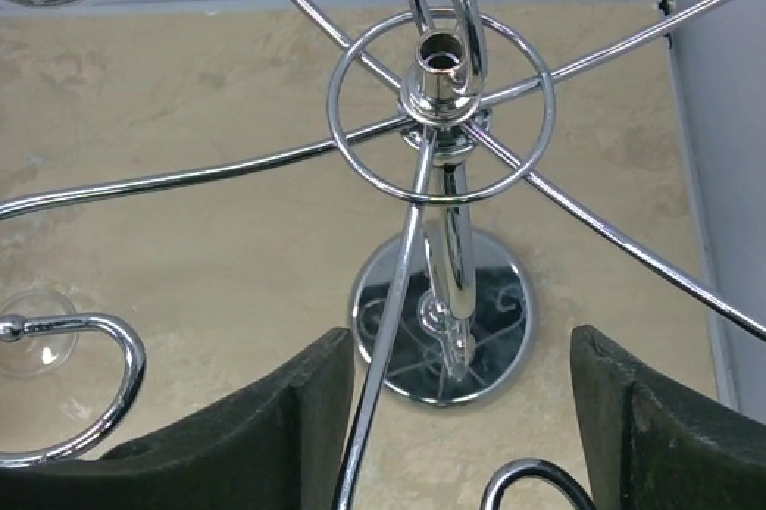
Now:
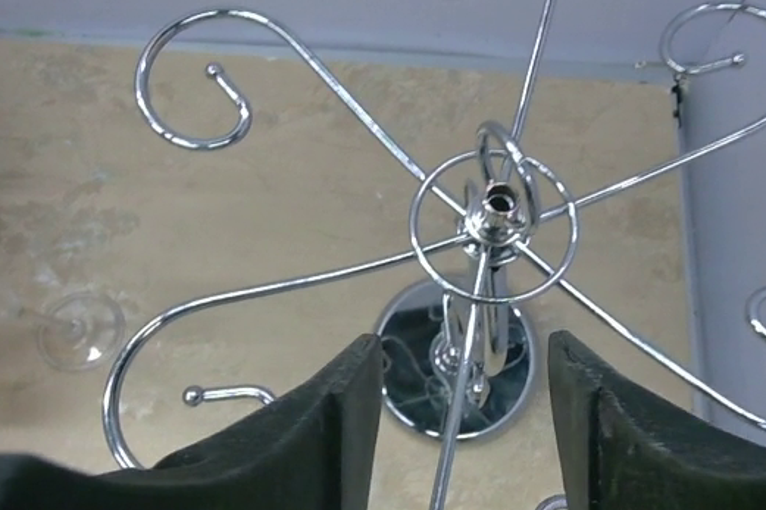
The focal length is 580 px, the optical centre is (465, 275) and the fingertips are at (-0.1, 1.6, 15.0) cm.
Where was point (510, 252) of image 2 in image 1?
[466, 139]
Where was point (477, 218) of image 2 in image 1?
[416, 92]
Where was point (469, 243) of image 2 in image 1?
[410, 128]
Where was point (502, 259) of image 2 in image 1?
[456, 150]
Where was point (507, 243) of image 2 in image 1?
[458, 123]
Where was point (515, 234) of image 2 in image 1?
[467, 108]
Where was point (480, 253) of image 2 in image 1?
[423, 141]
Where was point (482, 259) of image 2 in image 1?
[427, 148]
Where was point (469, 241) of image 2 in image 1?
[410, 126]
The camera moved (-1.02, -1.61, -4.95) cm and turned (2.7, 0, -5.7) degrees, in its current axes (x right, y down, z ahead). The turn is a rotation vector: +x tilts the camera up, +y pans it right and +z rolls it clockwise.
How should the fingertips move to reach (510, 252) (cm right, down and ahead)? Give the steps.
Same point in image 1: (466, 139)
Lens distortion: small
With the camera's turn undone = (466, 139) rotated by (-2.7, 0, 5.7) degrees = (478, 168)
Disparity in y = 168 - 252 = -84 px
Pixels from centre = 168 - 275 = -107 px
Depth = (focal length × move down - pixels from centre × move ahead) / disparity = (580 × (-1.61) - (-107) × (-4.95)) / (-84) = (-933.8 - 529.65) / (-84) = -1463.45 / (-84) = 17.4 cm
Right of the camera = (x - centre x) × depth / focal length = (510 - 465) × 17.4 / 580 = 1.3 cm
Down from the camera = (y - centre y) × depth / focal length = (252 - 275) × 17.4 / 580 = -0.7 cm
From the fingertips = (right, down, depth) - fingertips = (1.3, -0.7, 17.4) - (-0.1, 1.6, 15.0) = (1.4, -2.3, 2.4) cm
Would the fingertips close on that exact spot? no
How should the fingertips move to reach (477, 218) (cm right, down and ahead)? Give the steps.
Same point in image 1: (416, 92)
Lens distortion: small
With the camera's turn undone = (416, 92) rotated by (-2.7, 0, 5.7) degrees = (433, 118)
Disparity in y = 118 - 218 = -100 px
Pixels from centre = 118 - 275 = -157 px
Depth = (focal length × move down - pixels from centre × move ahead) / disparity = (580 × (-1.61) - (-157) × (-4.95)) / (-100) = (-933.8 - 777.15) / (-100) = -1710.95 / (-100) = 17.1 cm
Right of the camera = (x - centre x) × depth / focal length = (477 - 465) × 17.1 / 580 = 0.4 cm
Down from the camera = (y - centre y) × depth / focal length = (218 - 275) × 17.1 / 580 = -1.7 cm
From the fingertips = (right, down, depth) - fingertips = (0.4, -1.7, 17.1) - (-0.1, 1.6, 15.0) = (0.5, -3.3, 2.1) cm
Would the fingertips close on that exact spot? no
